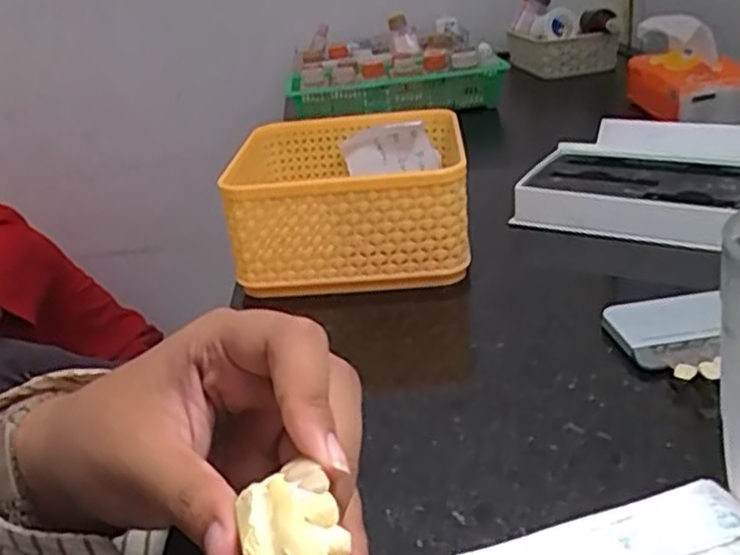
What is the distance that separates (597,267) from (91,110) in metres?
1.383

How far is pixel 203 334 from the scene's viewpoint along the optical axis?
0.227 metres

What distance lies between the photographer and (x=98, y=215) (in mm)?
1621

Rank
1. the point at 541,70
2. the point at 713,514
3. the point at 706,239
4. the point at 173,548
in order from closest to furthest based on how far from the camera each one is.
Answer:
the point at 713,514, the point at 173,548, the point at 706,239, the point at 541,70

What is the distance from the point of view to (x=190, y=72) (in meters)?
1.434

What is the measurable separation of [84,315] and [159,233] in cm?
40.8

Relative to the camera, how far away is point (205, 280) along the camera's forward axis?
1.571 metres

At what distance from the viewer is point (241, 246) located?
0.398m

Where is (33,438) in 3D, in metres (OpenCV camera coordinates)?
(-0.114, 0.055, 0.257)

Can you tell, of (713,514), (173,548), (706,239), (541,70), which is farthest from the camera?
(541,70)

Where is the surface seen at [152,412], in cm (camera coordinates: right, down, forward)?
(-6.5, 4.1, 22.6)

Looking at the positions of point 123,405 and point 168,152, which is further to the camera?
point 168,152

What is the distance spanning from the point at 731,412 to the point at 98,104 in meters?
1.558

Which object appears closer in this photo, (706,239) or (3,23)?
(706,239)

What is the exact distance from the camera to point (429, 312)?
399mm

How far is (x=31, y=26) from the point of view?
1556 mm

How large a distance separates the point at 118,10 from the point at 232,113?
337 millimetres

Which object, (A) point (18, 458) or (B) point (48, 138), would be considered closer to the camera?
(A) point (18, 458)

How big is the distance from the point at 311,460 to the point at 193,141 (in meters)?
1.377

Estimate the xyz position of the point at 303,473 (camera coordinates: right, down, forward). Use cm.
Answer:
(-1.6, 4.8, 18.3)

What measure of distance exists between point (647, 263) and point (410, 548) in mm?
254

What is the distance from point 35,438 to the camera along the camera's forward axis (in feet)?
0.835

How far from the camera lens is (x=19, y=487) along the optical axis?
27.0 centimetres
